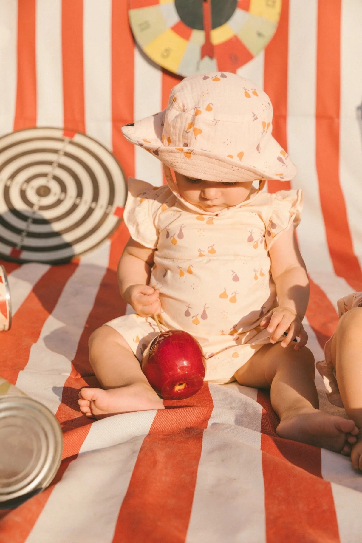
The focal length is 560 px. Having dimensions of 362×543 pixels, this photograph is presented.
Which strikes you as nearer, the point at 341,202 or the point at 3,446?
the point at 3,446

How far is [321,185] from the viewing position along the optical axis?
1.95 m

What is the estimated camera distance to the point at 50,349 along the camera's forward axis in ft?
4.19

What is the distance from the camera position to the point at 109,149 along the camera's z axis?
200 cm

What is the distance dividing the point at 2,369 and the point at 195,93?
66 centimetres

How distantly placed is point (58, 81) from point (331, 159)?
1009 mm

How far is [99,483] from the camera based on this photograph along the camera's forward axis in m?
0.73

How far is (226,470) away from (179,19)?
162 centimetres

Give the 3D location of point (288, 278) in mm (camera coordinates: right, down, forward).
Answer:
(219, 13, 1149)

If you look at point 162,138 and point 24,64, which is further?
point 24,64

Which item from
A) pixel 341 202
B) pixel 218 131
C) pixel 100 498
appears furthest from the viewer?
pixel 341 202

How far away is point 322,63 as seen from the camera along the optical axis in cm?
196

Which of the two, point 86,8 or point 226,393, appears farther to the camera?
point 86,8

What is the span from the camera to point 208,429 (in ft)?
2.84

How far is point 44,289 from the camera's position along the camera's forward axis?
1.65 metres

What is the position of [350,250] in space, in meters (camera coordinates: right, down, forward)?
(0.57, -0.07, 1.90)

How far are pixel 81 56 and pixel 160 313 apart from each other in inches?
48.7

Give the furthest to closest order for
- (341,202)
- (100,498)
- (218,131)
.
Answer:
(341,202) → (218,131) → (100,498)

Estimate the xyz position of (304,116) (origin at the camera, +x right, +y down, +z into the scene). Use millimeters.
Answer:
(434, -545, 1977)

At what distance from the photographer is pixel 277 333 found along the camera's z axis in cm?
102

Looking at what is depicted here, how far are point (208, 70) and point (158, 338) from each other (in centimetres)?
121

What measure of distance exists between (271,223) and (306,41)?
1.08 metres

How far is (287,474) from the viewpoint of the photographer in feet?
2.38
